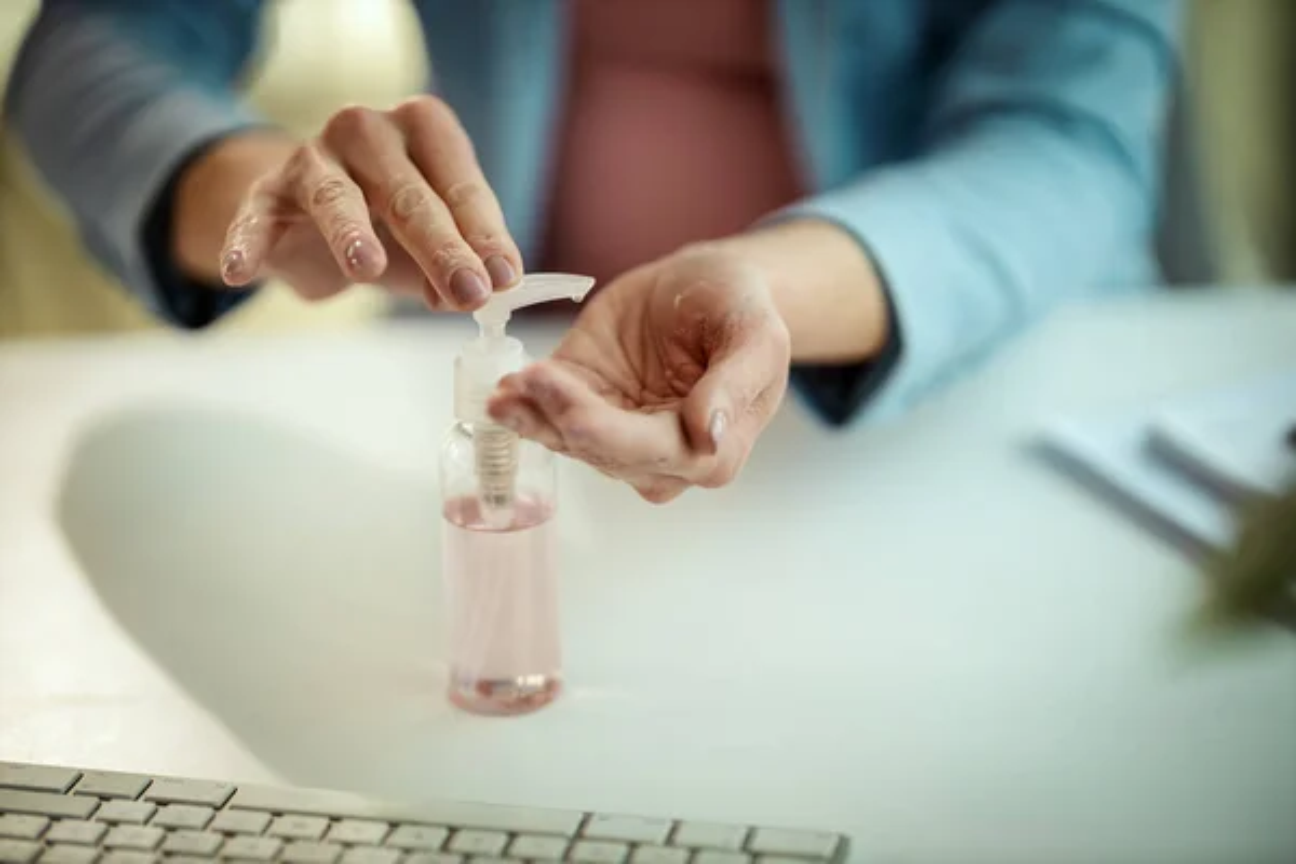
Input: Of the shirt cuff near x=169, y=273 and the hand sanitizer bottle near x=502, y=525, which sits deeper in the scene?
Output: The shirt cuff.
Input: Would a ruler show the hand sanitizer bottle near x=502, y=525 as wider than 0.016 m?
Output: Yep.
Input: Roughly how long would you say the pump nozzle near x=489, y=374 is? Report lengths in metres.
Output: 0.074 m.
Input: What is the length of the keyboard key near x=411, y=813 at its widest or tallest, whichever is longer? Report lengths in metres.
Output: 0.099 m.
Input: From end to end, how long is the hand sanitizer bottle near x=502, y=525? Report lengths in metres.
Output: 0.135 m.
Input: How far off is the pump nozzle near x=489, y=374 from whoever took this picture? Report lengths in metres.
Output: 0.675 m.
